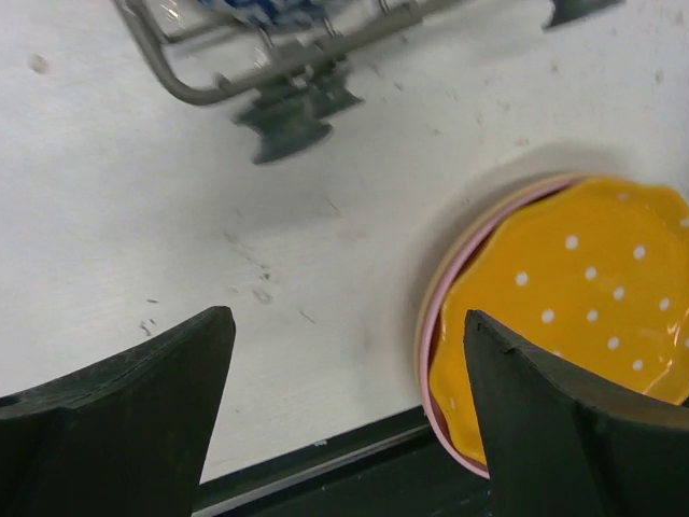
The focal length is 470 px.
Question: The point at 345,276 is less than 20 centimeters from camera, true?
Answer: No.

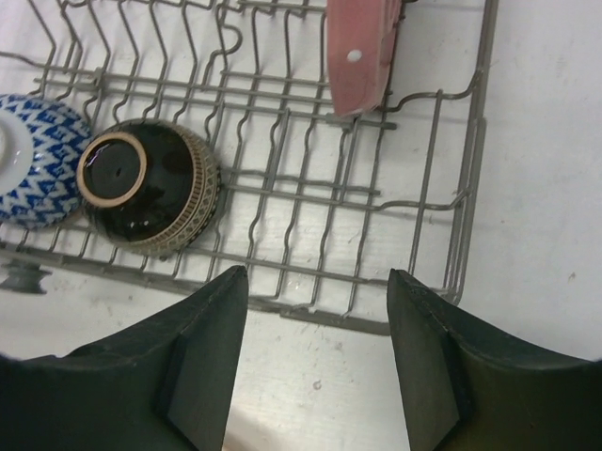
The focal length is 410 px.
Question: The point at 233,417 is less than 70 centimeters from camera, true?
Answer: Yes.

